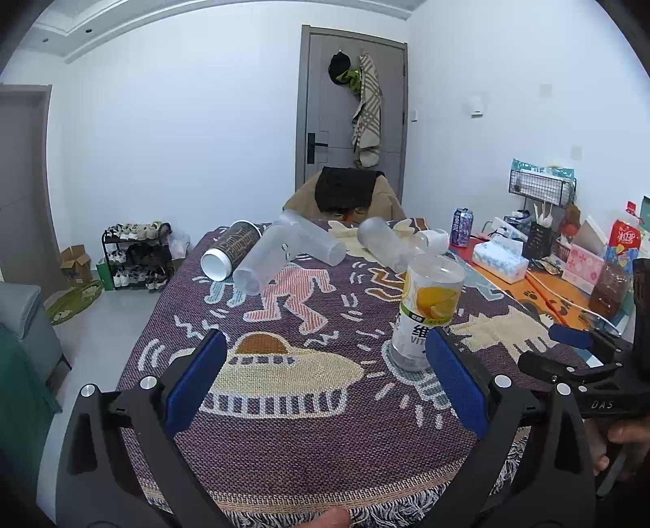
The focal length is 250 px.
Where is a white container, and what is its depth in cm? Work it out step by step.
Pixel: (317, 243)
Edges: (301, 252), (318, 226)
Size in pixels = √((318 - 301)² + (252 - 226)²) = 31 px
Actual size ≈ 7.0 cm
Depth = focal length · actual size / size in pixels = 250 · 7.0 / 31 = 56.5 cm
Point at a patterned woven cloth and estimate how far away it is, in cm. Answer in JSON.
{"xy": [310, 420], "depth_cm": 20.7}
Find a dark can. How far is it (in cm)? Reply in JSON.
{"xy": [463, 217], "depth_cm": 65.4}
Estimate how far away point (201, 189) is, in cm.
168.1
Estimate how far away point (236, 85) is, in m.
1.416
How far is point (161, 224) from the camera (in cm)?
158.6
